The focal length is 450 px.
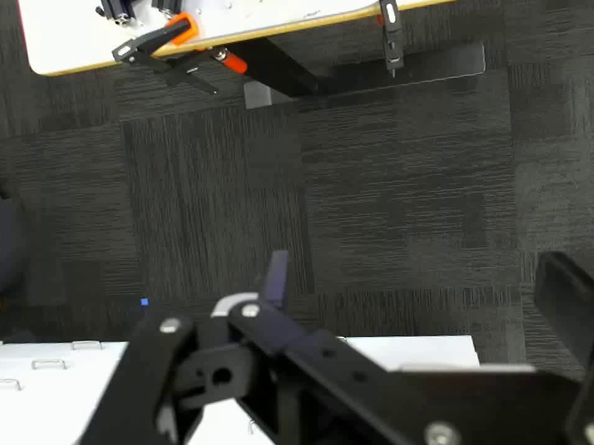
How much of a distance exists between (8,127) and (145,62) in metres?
1.277

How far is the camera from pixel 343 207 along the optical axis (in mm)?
1337

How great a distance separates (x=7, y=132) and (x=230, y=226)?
2.797ft

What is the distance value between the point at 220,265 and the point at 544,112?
104.0 cm

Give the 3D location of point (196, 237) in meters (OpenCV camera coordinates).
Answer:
(-0.319, 0.047, 1.479)

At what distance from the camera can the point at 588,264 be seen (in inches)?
46.22

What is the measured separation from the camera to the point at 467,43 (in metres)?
1.186

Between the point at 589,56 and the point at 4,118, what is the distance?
71.15 inches

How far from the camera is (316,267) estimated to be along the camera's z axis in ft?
4.530

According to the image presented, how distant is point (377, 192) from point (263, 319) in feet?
4.005

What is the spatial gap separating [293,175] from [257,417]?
127.0 centimetres

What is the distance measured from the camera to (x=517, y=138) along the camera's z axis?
1.184 m

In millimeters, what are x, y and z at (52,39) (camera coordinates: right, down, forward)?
(-324, -245, 633)

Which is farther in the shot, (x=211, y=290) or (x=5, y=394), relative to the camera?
(x=211, y=290)

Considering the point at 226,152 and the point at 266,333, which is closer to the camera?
the point at 266,333

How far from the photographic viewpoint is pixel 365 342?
125.8 centimetres

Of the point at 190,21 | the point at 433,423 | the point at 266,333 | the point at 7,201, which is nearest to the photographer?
the point at 433,423

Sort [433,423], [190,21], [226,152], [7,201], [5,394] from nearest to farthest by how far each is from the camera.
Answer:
[433,423], [190,21], [5,394], [226,152], [7,201]

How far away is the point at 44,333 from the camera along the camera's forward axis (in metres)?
1.682

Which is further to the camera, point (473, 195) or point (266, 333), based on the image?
point (473, 195)

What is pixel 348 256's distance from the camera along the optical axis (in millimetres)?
1350

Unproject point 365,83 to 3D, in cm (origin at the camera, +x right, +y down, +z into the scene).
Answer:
(19.5, -39.0, 126.5)

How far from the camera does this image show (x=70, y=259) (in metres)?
1.617
